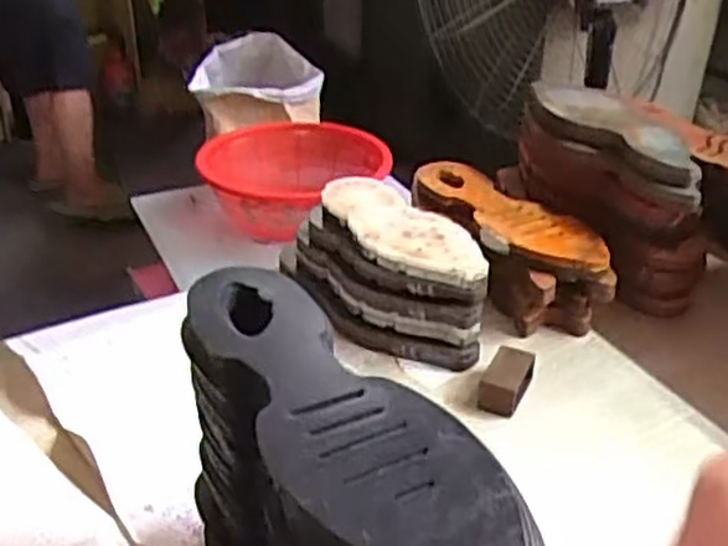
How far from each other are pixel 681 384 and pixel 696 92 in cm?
185.5

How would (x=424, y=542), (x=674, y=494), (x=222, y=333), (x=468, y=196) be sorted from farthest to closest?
(x=468, y=196), (x=674, y=494), (x=222, y=333), (x=424, y=542)

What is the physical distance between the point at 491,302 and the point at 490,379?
104 mm

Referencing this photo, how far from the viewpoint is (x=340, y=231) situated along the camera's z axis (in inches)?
35.58

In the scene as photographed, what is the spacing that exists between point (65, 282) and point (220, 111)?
56.1 centimetres

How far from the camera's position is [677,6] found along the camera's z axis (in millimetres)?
1906

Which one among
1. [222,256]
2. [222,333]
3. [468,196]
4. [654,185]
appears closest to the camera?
[222,333]

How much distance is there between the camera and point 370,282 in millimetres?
857

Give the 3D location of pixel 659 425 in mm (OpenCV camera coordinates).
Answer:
(279, 143, 778)

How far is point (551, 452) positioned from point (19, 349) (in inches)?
21.51

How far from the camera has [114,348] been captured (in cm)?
83.2

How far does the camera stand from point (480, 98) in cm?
143.3

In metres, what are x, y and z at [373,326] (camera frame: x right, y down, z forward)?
(0.011, 0.057, 0.874)

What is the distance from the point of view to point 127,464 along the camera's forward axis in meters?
0.716

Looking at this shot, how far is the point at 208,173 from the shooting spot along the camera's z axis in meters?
1.841

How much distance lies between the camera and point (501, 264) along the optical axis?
2.846ft

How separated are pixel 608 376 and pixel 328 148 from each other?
1160 mm

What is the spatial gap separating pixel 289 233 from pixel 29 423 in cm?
90.7

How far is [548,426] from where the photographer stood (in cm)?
78.6

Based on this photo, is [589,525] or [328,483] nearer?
[328,483]

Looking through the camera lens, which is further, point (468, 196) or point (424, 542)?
point (468, 196)

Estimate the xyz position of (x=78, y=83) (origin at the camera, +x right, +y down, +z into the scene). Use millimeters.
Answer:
(-892, -592, 2637)

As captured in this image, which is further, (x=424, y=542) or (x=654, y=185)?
(x=654, y=185)
